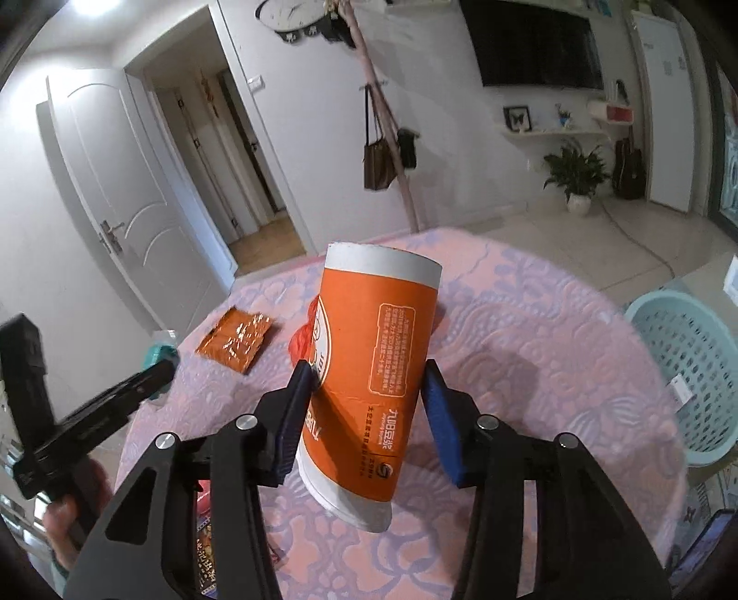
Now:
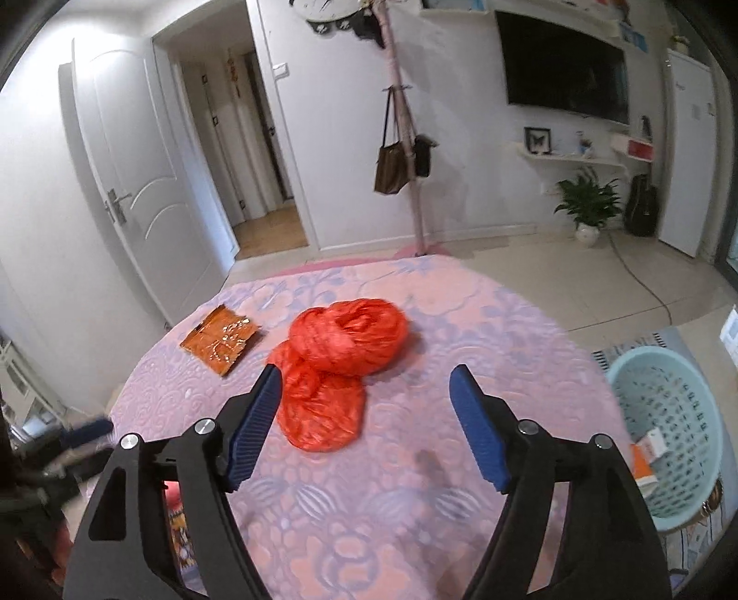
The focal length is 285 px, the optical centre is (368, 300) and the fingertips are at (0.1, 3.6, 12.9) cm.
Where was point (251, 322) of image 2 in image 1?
[265, 318]
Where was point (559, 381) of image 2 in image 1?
[582, 323]
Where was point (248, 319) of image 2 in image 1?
[262, 315]
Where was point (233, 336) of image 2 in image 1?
[249, 334]
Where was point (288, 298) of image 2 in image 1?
[300, 289]
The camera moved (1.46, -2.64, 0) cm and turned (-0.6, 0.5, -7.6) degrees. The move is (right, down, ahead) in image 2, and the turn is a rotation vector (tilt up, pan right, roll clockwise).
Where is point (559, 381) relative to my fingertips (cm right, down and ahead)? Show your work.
Match in image 1: (582, 323)
Lens distortion: too large to triangulate
Estimated depth ≈ 19.4 cm
Right of the camera ≈ 16.2 cm
Down from the camera ≈ 6.8 cm
Offset = (right, down, depth) - fingertips = (16.2, 6.8, 19.4) - (0.1, 3.6, 12.9) = (16.1, 3.2, 6.5) cm
Would the fingertips close on that exact spot? no
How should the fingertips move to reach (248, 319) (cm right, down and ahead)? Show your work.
Match in image 1: (262, 315)
Lens distortion: too large to triangulate
Estimated depth ≈ 32.4 cm
Right of the camera ≈ -14.6 cm
Down from the camera ≈ 2.4 cm
Offset = (right, down, depth) - fingertips = (-14.6, 2.4, 32.4) - (0.1, 3.6, 12.9) = (-14.7, -1.2, 19.5) cm
Would the fingertips close on that exact spot? no
